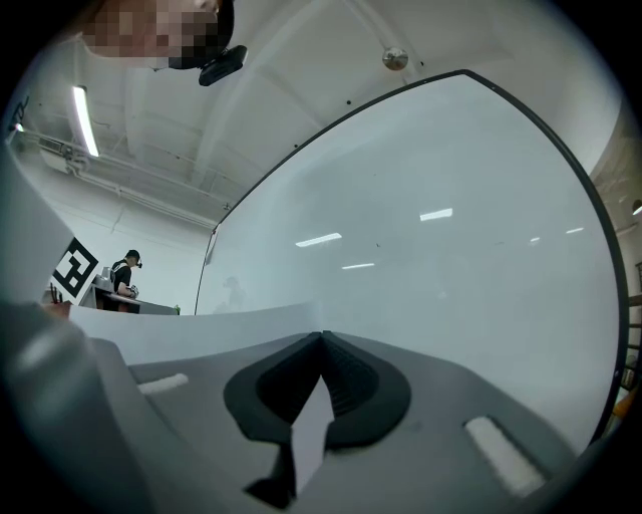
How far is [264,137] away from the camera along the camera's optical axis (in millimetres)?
2029

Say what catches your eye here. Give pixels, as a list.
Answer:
- sheet [201,327]
- person [124,271]

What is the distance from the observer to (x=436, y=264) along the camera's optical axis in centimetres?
11.1

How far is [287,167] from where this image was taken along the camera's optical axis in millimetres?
358

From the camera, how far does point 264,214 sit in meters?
0.354

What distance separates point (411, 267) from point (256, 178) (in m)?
3.431

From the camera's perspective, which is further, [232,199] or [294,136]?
[232,199]

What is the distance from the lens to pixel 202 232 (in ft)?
9.594

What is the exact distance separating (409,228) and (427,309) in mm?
76

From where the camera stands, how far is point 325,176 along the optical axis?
0.243 meters

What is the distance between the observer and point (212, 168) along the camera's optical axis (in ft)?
7.923

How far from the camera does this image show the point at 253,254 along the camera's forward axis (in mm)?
327

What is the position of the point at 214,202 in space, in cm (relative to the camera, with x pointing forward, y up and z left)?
(291.8, 119.2, 244.1)

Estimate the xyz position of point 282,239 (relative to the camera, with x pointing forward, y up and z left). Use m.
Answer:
(0.266, 0.028, 0.071)

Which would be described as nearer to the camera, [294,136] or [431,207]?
[431,207]

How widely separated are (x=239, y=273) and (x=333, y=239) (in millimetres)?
283

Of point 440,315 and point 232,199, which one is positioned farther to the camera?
point 232,199
